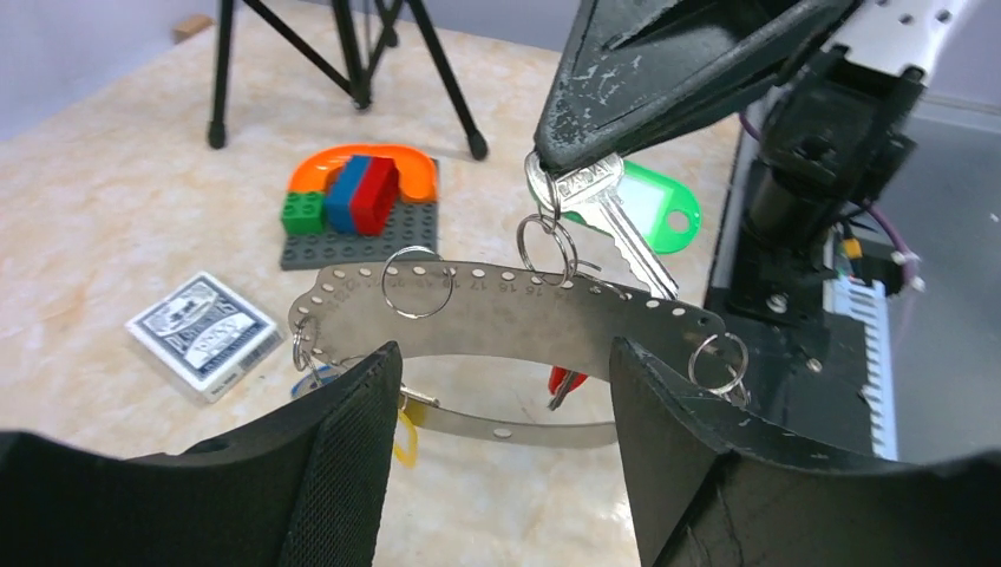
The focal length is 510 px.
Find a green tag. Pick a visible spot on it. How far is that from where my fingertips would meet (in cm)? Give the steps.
Where the fingertips would meet: pixel (508, 350), depth ≈ 14.9 cm
Green tag: pixel (658, 200), depth ≈ 13.5 cm
Forward = object depth − fingertip depth = 13.5 − 14.9 = -1.4 cm
Right of the fingertips ≈ 4.0 cm
Down from the fingertips ≈ -4.1 cm
Distance = √(forward² + right² + down²) = √((-1.4)² + 4.0² + (-4.1)²) = 5.9 cm
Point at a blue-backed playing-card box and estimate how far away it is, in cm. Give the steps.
Position in the image: (203, 330)
Edges: (171, 369), (237, 295)
Apparent span = √((237 − 171)² + (369 − 295)²) = 99 px
Actual span ≈ 6.5 cm
Distance from the camera = focal length × actual span ÷ apparent span = 510 × 6.5 ÷ 99 = 33.5 cm
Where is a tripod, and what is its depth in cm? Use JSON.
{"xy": [355, 83], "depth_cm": 52.8}
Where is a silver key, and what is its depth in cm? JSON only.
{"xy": [586, 188], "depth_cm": 13.4}
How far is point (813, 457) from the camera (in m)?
0.075
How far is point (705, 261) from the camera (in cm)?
42.7
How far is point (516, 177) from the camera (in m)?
0.493
